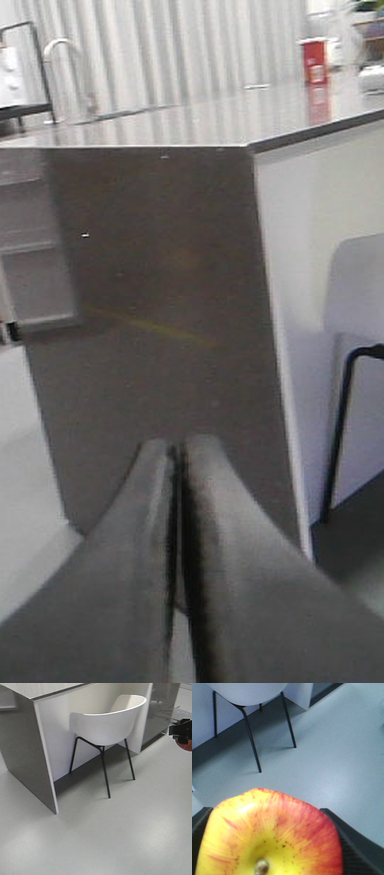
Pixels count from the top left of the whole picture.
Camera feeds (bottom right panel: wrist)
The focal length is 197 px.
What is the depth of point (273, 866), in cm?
8.8
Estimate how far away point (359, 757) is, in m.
1.468
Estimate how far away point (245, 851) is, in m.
0.087
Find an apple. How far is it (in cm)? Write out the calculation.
Pixel: (271, 831)
Endpoints: (204, 831), (336, 831)
Apparent size = 336 - 204 = 132 px
Real size ≈ 6.2 cm
Depth = focal length × real size / apparent size = 197 × 6.2 / 132 = 9.3 cm
